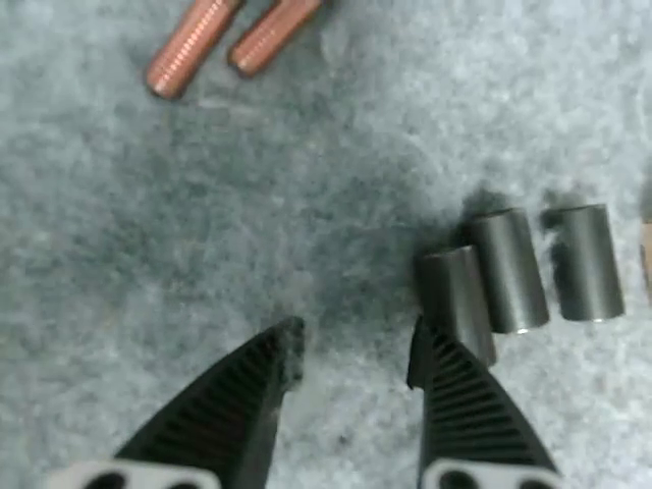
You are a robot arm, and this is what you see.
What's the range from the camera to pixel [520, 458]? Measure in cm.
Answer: 8.0 cm
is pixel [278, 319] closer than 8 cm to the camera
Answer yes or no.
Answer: no
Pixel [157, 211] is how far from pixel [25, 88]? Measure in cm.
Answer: 4.1 cm
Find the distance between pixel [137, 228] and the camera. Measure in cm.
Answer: 11.4 cm
